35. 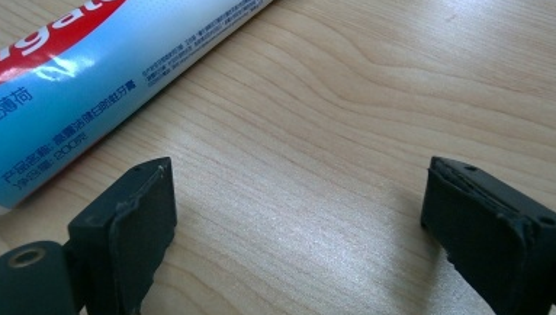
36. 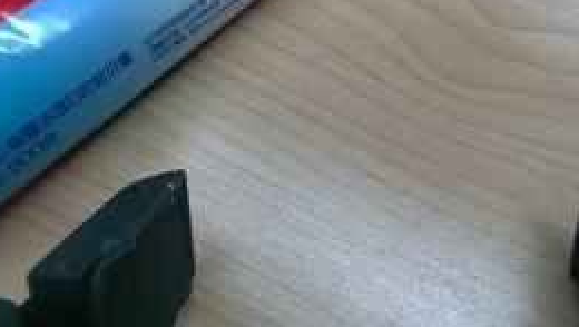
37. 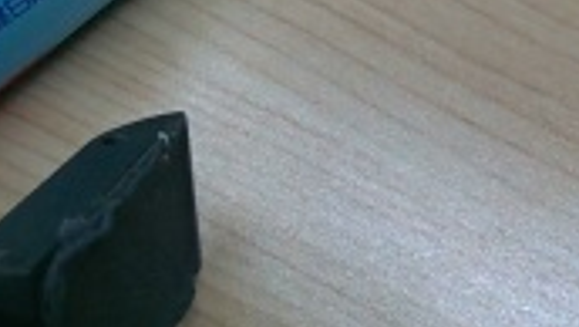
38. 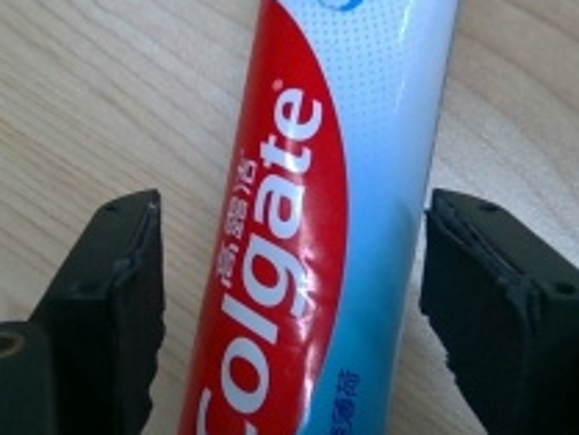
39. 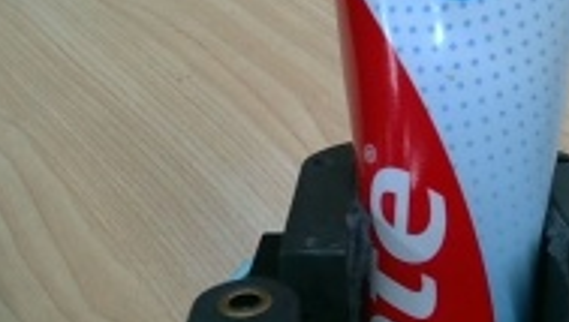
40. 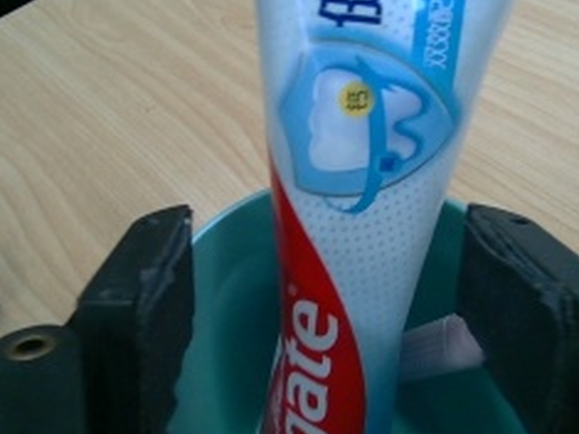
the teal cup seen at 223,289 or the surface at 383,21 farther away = the teal cup seen at 223,289
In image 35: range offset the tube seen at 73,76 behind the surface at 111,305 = 1.3 inches
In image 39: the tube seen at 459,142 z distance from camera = 2.8 inches
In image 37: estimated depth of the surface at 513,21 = 4.6 inches
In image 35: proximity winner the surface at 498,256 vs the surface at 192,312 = the surface at 498,256
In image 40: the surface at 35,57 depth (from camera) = 14.2 inches
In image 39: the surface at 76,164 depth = 11.3 inches
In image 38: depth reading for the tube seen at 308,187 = 4.4 inches
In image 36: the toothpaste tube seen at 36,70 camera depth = 4.0 inches
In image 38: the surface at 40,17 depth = 6.4 inches
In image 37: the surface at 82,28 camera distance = 5.2 inches
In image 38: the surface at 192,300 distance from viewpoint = 5.6 inches
